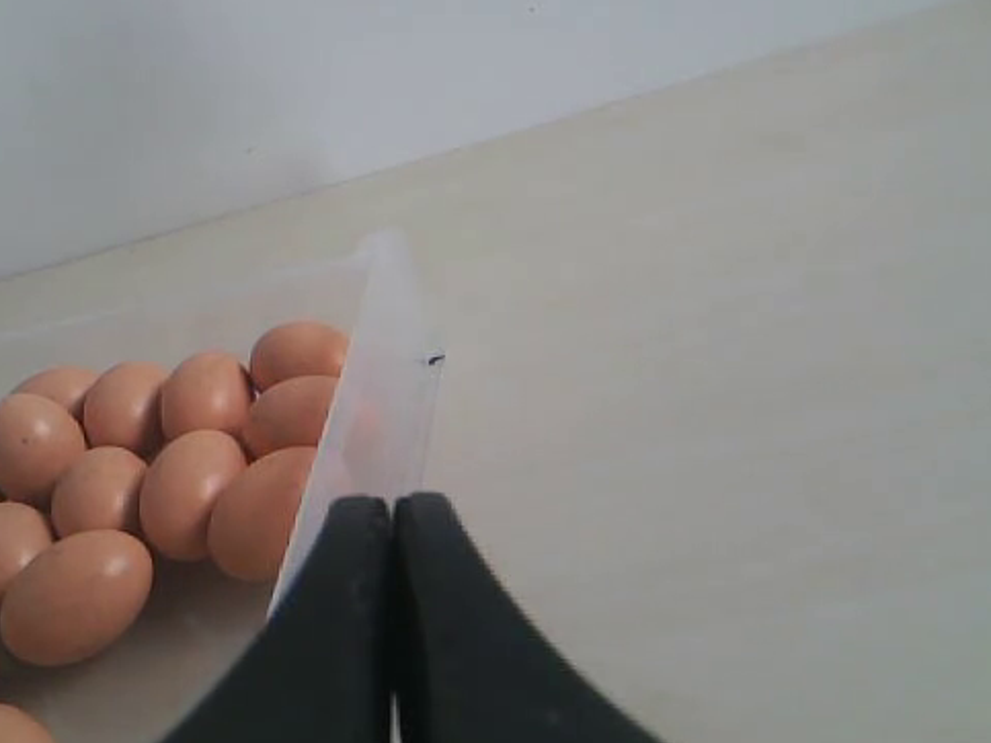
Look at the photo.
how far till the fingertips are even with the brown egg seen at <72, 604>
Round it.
It's 20 cm.
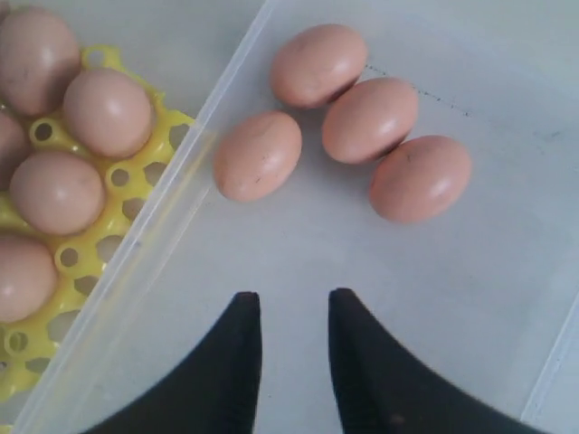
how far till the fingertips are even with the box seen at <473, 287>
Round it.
It's 13 cm.
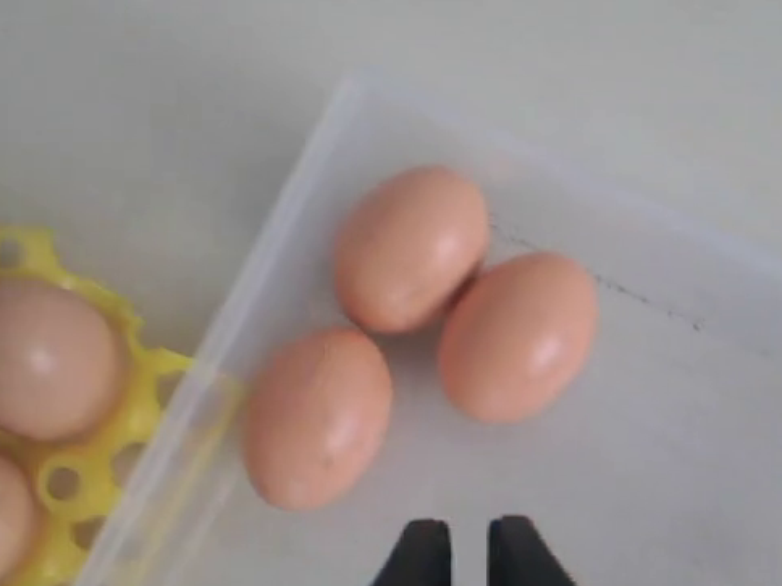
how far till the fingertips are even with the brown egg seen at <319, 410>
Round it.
It's 11 cm.
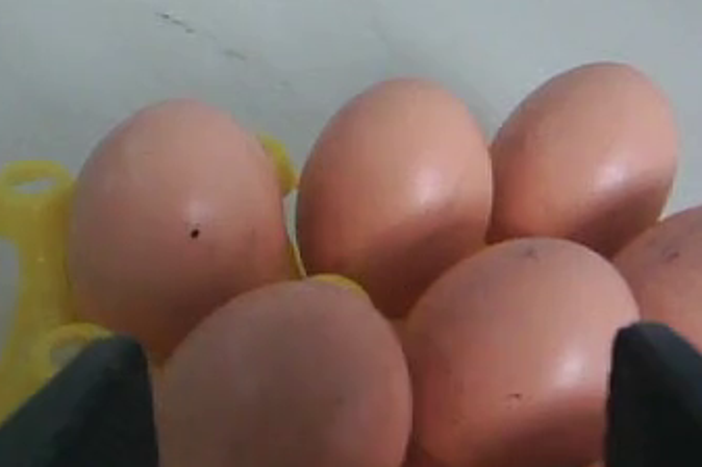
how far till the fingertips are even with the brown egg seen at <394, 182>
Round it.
It's 9 cm.
